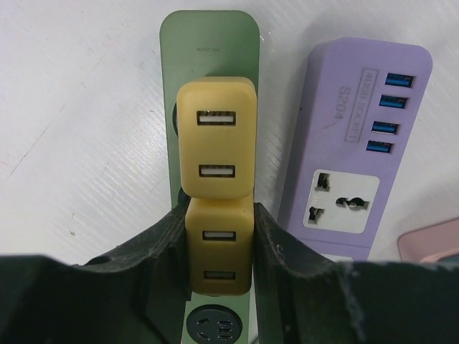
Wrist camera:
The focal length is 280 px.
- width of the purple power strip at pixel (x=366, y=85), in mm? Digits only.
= 51
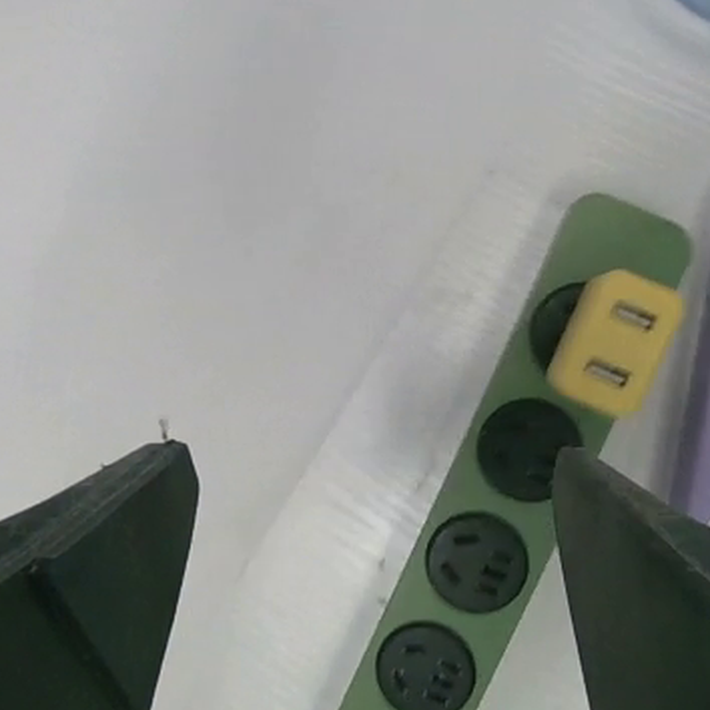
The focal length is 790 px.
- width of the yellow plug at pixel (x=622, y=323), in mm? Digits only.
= 28
